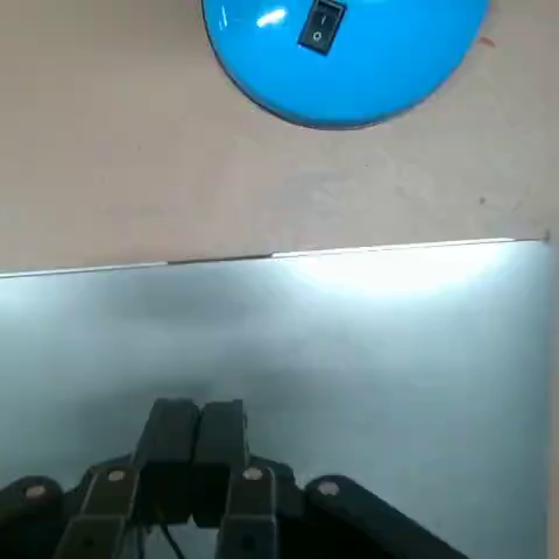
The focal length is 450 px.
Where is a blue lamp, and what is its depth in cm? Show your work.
Position in the image: (323, 63)
Edges: (220, 64), (459, 64)
Size in the image = 459 - 220 = 239 px
Real size ≈ 11.6 cm
Distance = focal length × real size / size in the image = 450 × 11.6 / 239 = 21.8 cm
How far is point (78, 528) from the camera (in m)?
0.08
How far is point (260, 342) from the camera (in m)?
0.23
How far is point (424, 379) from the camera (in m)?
0.23
